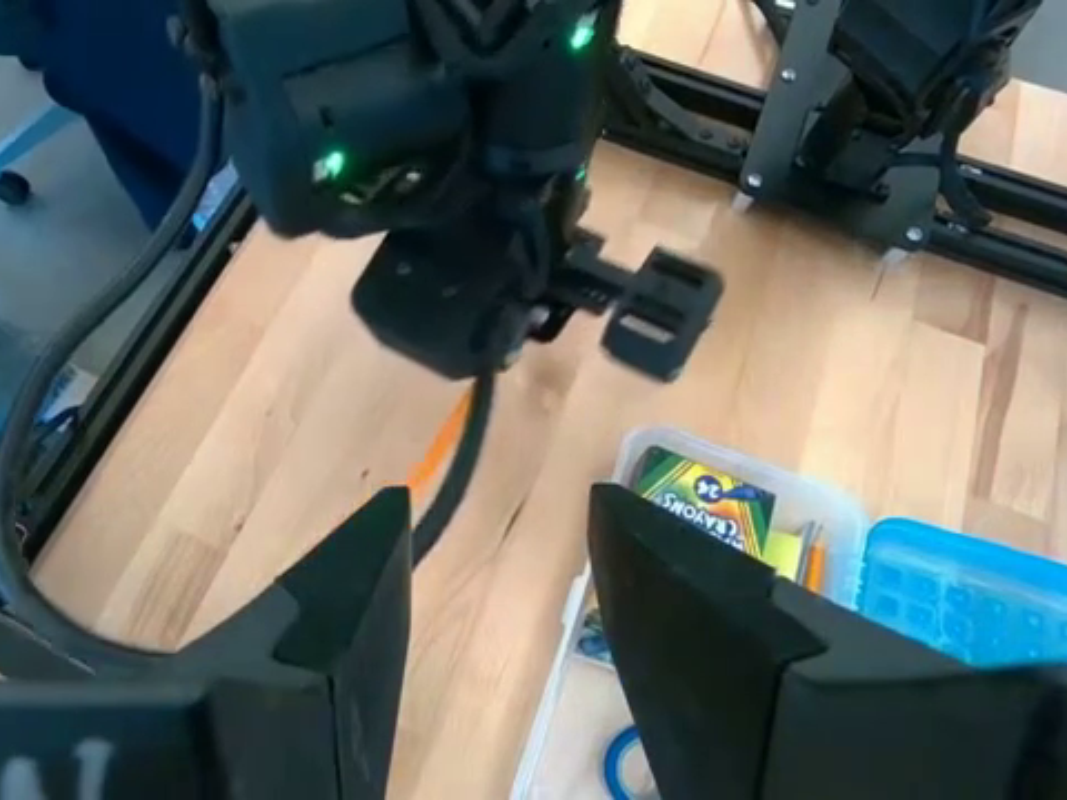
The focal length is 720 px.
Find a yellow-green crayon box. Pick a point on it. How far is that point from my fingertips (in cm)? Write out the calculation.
Where the fingertips would meet: pixel (507, 520), depth ~ 10.9 cm
Yellow-green crayon box: pixel (687, 487), depth ~ 38.2 cm
Ahead = object depth - fingertip depth = 38.2 - 10.9 = 27.3 cm
Right of the fingertips ~ 12.3 cm
Down from the fingertips ~ 2.9 cm
Straight-line distance = sqrt(ahead**2 + right**2 + down**2) = sqrt(27.3**2 + 12.3**2 + 2.9**2) = 30.1 cm
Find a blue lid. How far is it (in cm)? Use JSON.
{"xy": [1003, 607], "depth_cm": 37.9}
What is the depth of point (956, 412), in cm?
44.0
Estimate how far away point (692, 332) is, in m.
0.273
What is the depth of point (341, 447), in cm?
42.4
